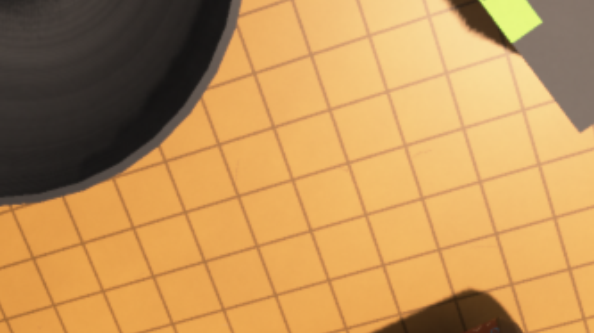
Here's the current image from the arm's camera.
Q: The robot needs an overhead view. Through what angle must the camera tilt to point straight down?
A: 19°
